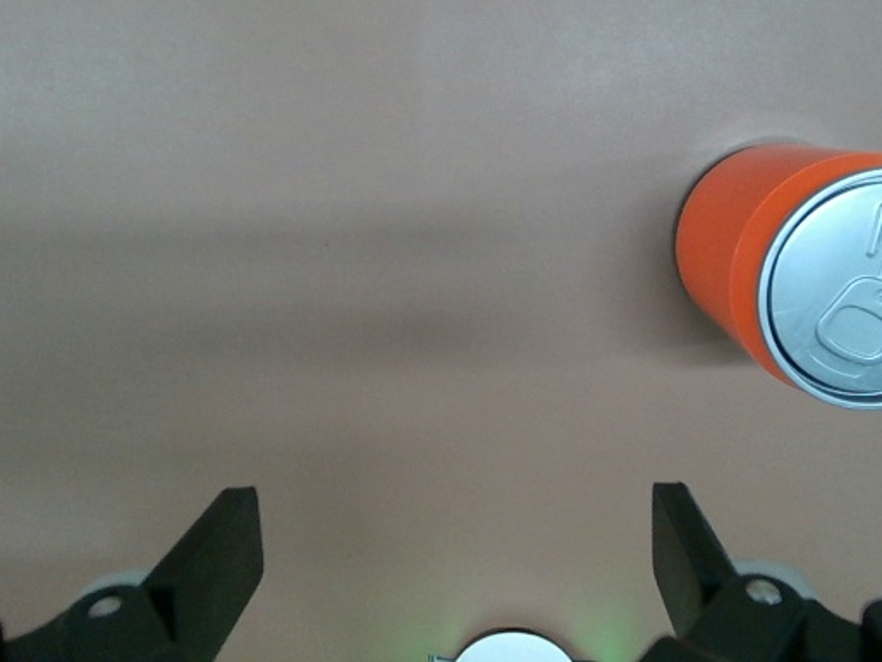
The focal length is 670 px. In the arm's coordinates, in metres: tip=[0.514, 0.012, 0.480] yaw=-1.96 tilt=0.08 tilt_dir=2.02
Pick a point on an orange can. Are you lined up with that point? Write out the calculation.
Orange can: at (853, 267)
Going straight down, the gripper lands at: (513, 223)
Gap right in the picture ≈ 0.235 m
Gap up in the picture ≈ -0.005 m
Picture right, in the arm's axes = (cos(yaw), sin(yaw)) = (cos(-1.96), sin(-1.96)) = (-0.379, -0.925)
Picture up, in the arm's axes = (-sin(yaw), cos(yaw)) = (0.925, -0.379)
Move = gap right * picture right + gap up * picture up = 0.235 * (-0.379, -0.925) + (-0.005) * (0.925, -0.379) = (-0.094, -0.215) m
Goal = tip + move = (0.514, 0.012) + (-0.094, -0.215) = (0.420, -0.203) m
Length of the move = sqrt((-0.094)^2 + (-0.215)^2) = 0.235 m
Lined up (within 0.02 m)? 0.235 >= 0.02, so no
